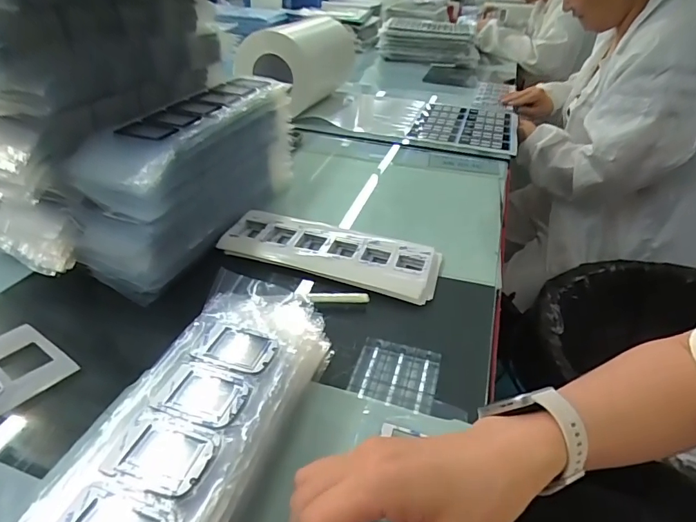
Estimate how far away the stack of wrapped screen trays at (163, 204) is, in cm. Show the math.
Edge pixels: (78, 260), (286, 84)
Physical size ~ 31.7 cm
Size in pixels = sqrt((286 - 78)**2 + (260 - 84)**2) = 272 px
Focal length ~ 450 px
Distance from the camera = focal length * physical size / size in pixels = 450 * 31.7 / 272 = 52.4 cm
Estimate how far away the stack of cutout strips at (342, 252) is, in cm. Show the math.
Edge pixels: (233, 225), (437, 278)
Physical size ~ 23.7 cm
Size in pixels = sqrt((437 - 233)**2 + (278 - 225)**2) = 211 px
Distance from the camera = focal length * physical size / size in pixels = 450 * 23.7 / 211 = 50.5 cm
